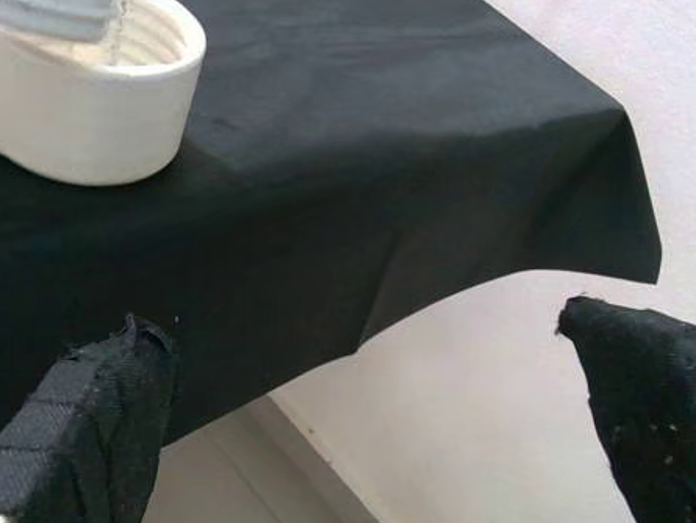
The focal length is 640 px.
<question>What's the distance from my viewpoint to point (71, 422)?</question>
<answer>7.0 centimetres</answer>
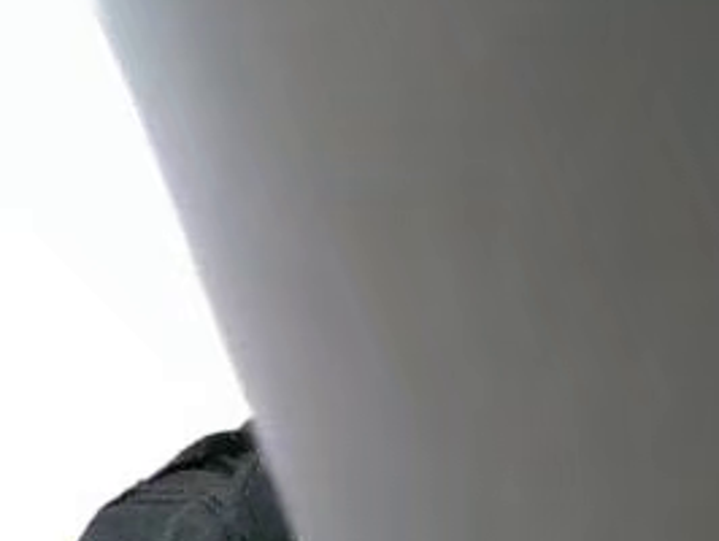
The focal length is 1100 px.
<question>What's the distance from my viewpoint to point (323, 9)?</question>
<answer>4.6 centimetres</answer>
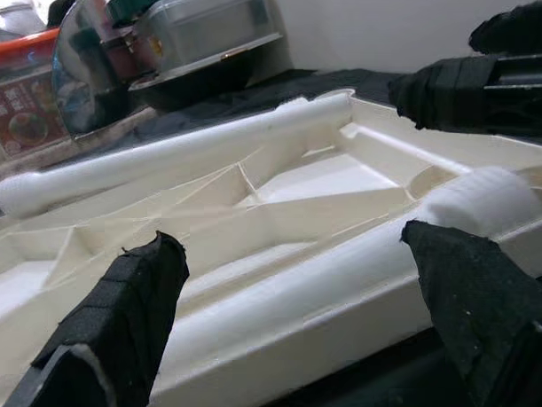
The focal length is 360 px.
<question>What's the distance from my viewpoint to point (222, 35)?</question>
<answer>84.2 centimetres</answer>
